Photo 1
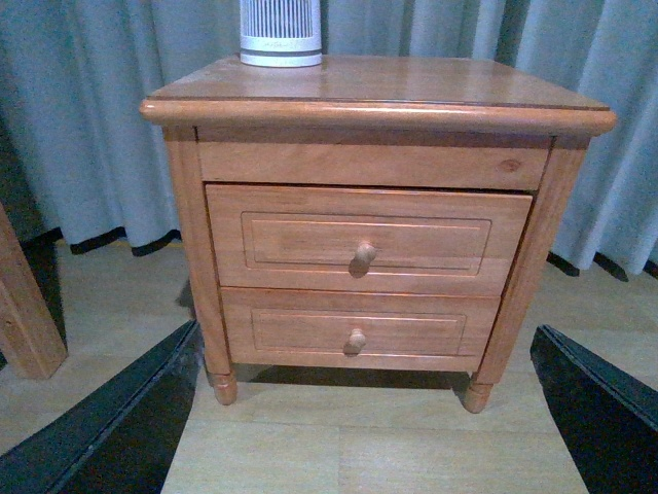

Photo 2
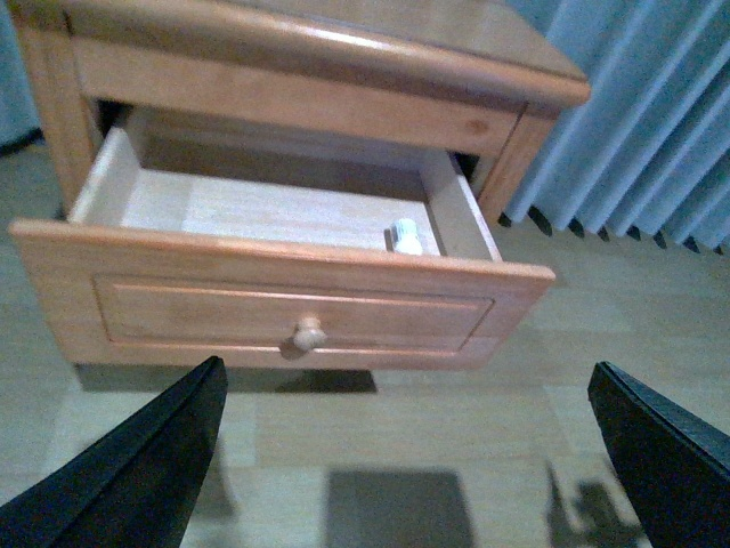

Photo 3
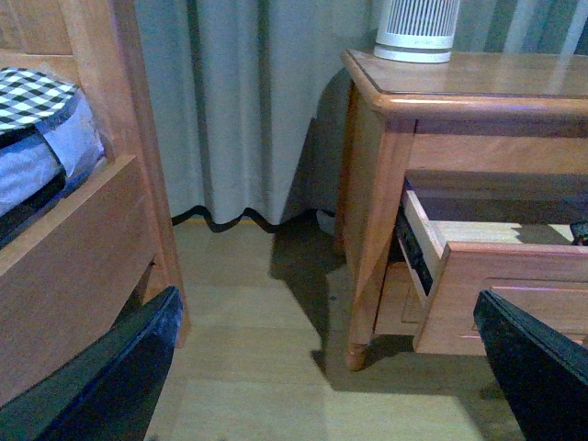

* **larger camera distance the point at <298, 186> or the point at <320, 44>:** point at <298, 186>
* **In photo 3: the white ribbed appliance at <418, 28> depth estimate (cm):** 57
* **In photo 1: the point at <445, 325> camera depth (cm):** 55
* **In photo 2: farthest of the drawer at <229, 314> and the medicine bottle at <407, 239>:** medicine bottle
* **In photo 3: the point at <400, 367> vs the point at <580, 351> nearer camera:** point at <580, 351>
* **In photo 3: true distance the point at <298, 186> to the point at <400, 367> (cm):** 51
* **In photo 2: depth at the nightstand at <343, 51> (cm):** 34
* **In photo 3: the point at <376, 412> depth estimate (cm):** 59
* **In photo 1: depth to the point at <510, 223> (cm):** 47
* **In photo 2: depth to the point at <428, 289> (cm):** 32
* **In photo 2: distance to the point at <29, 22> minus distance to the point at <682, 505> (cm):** 24
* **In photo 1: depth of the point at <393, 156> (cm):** 42
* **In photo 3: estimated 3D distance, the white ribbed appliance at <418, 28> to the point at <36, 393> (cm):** 65
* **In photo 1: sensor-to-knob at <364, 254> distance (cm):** 49
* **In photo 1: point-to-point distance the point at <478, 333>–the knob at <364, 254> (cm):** 21
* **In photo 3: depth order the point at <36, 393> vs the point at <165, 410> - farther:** point at <165, 410>
